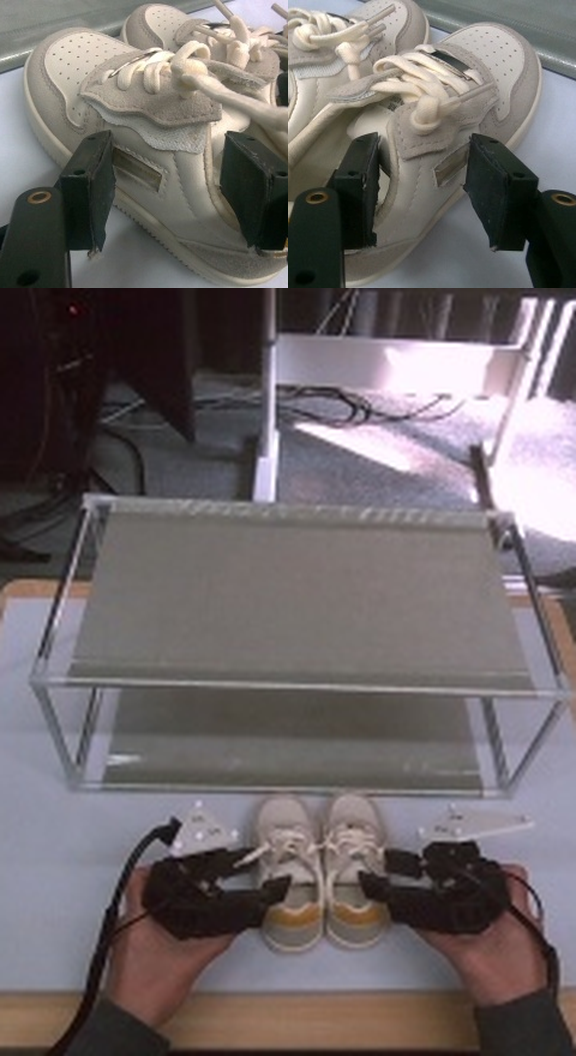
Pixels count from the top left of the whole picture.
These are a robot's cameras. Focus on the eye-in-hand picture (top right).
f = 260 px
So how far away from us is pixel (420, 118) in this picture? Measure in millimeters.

About 84 millimeters from the camera.

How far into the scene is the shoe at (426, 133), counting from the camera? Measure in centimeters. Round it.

Roughly 9 centimeters from the viewpoint.

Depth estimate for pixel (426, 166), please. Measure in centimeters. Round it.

Approximately 9 centimeters.

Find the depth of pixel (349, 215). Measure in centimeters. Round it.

Close to 7 centimeters.

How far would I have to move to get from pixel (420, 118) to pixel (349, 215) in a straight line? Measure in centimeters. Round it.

Around 4 centimeters, point to point.

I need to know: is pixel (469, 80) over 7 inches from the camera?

Nope

